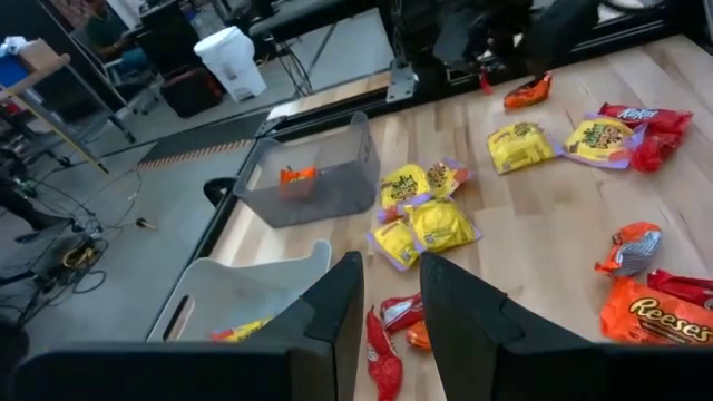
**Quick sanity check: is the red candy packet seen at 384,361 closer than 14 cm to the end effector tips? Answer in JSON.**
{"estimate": false}

